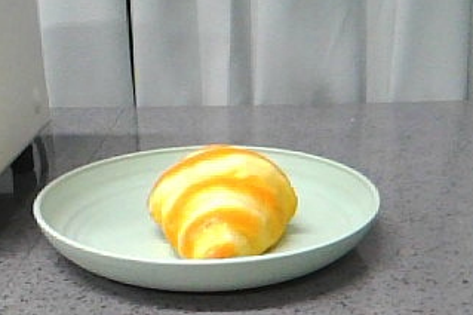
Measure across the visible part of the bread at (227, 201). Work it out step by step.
Real span ≈ 7.4 cm
Opposite edges: (169, 241), (279, 167)
Apparent span = √((279 - 169)² + (241 - 167)²) = 133 px
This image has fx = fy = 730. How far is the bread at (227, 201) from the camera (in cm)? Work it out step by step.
Depth = focal length × real span / apparent span = 730 × 7.4 / 133 = 40.6 cm
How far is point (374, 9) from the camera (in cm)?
70.8
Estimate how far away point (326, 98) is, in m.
0.741
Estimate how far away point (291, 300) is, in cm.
35.8
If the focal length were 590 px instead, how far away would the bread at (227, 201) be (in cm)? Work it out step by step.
Depth = focal length × real span / apparent span = 590 × 7.4 / 133 = 32.8 cm
